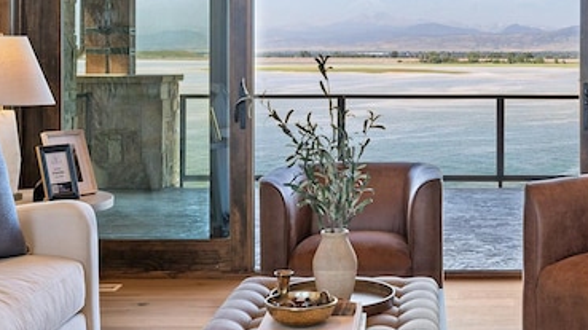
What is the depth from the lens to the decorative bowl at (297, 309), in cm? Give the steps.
Edge pixels: (265, 303), (338, 303)
True size parallel to the image plane: about 19.8 cm
Size in pixels = 338 - 265 = 73 px
Focal length: about 990 px
Distance = focal length * true size / size in pixels = 990 * 19.8 / 73 = 268.5 cm
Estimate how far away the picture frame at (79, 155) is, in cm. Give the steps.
Edge pixels: (64, 129), (82, 197)
True size parallel to the image plane: about 30.5 cm
Size in pixels = sqrt((82 - 64)^2 + (197 - 129)^2) = 70 px
Distance = focal length * true size / size in pixels = 990 * 30.5 / 70 = 431.4 cm
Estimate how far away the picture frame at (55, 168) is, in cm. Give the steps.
Edge pixels: (55, 144), (61, 199)
True size parallel to the image plane: about 23.4 cm
Size in pixels = sqrt((61 - 55)^2 + (199 - 144)^2) = 55 px
Distance = focal length * true size / size in pixels = 990 * 23.4 / 55 = 421.2 cm
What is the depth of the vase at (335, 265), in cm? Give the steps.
Edge pixels: (339, 228), (339, 300)
True size parallel to the image plane: about 22.1 cm
Size in pixels = 300 - 228 = 72 px
Distance = focal length * true size / size in pixels = 990 * 22.1 / 72 = 303.9 cm
